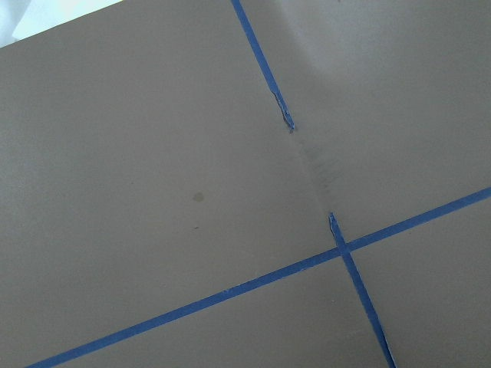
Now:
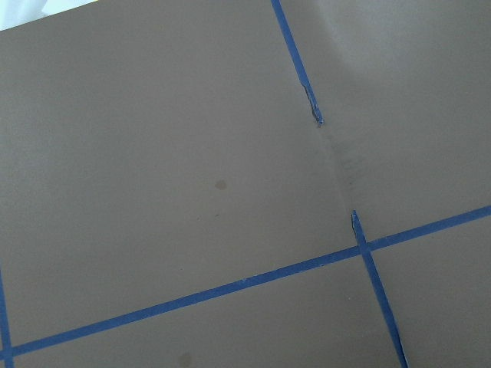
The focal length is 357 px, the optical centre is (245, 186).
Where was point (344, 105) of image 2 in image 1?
[315, 109]
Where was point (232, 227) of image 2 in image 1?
[212, 238]
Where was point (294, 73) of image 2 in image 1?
[263, 81]
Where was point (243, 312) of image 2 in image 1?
[229, 322]
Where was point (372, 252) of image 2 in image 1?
[351, 252]
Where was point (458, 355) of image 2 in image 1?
[443, 348]
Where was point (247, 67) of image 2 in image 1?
[216, 78]
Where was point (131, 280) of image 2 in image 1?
[115, 299]
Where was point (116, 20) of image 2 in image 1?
[83, 41]
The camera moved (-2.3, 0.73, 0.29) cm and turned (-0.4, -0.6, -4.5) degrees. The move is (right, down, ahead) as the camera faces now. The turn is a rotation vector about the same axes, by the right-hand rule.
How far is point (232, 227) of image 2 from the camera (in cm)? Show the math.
Same point in image 1: (212, 238)
Lens distortion: small
Without the rotation = (212, 238) rotated by (0.4, 0.6, 4.5) degrees = (212, 233)
Disparity in x = 212 - 232 = -20 px
Pixels from centre = 212 - 245 = -33 px
Depth = (focal length * move right - pixels from centre * move ahead) / disparity = (357 * (-2.3) - (-33) * 0.29) / (-20) = (-821.1 - (-9.57)) / (-20) = -811.53 / (-20) = 40.6 cm
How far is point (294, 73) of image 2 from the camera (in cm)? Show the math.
Same point in image 1: (263, 81)
Lens distortion: small
Without the rotation = (263, 81) rotated by (0.4, 0.6, 4.5) degrees = (275, 80)
Disparity in x = 275 - 294 = -19 px
Pixels from centre = 275 - 245 = 30 px
Depth = (focal length * move right - pixels from centre * move ahead) / disparity = (357 * (-2.3) - 30 * 0.29) / (-19) = (-821.1 - 8.7) / (-19) = -829.8 / (-19) = 43.7 cm
